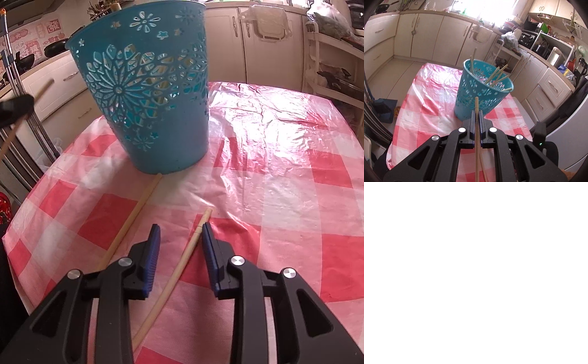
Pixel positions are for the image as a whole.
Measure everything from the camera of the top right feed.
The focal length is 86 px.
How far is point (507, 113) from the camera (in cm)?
35.5
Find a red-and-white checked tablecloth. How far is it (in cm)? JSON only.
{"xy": [422, 112], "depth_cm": 21.1}
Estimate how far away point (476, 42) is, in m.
1.001
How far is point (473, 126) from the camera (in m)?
0.088
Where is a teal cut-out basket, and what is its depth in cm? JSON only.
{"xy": [483, 91], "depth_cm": 15.9}
